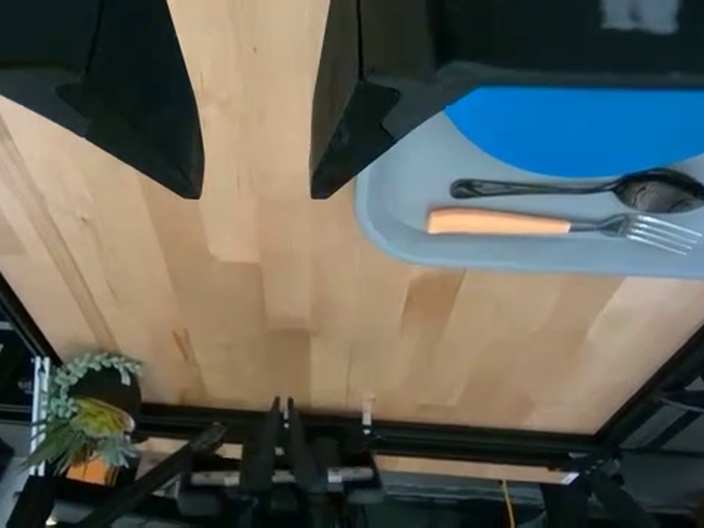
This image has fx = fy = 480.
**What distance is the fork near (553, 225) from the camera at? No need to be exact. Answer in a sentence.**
From the lens, the fork near (553, 225) is about 16 inches away.

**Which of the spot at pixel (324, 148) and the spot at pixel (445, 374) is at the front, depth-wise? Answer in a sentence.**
Comparing the spot at pixel (324, 148) with the spot at pixel (445, 374), the nearer to the camera is the spot at pixel (324, 148).

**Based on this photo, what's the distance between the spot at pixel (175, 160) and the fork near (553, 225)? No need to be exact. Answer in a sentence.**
The spot at pixel (175, 160) and the fork near (553, 225) are 15 inches apart.

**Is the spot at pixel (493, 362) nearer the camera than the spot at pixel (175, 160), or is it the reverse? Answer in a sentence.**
Comparing the spot at pixel (493, 362) with the spot at pixel (175, 160), the nearer to the camera is the spot at pixel (175, 160).

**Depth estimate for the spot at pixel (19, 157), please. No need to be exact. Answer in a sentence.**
In camera coordinates, the spot at pixel (19, 157) has a depth of 14 inches.

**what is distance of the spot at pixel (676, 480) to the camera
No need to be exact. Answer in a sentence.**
From where the picture was taken, the spot at pixel (676, 480) is about 128 inches away.

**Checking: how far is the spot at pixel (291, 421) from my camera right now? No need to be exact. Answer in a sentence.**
In camera coordinates, the spot at pixel (291, 421) has a depth of 18 inches.

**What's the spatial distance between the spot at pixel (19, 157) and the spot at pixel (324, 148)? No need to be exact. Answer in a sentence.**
Taking depth into account, the spot at pixel (19, 157) and the spot at pixel (324, 148) are 16 inches apart.

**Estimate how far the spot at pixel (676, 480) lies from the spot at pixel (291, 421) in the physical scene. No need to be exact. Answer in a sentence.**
Between the spot at pixel (291, 421) and the spot at pixel (676, 480), the distance is 147 inches.

